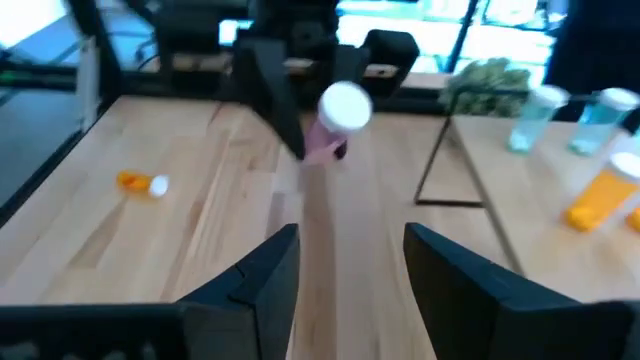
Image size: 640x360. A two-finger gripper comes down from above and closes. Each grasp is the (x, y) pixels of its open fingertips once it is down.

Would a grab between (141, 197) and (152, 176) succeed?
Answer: Yes

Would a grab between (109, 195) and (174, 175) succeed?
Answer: No

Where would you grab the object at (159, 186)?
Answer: [[134, 200], [154, 171]]

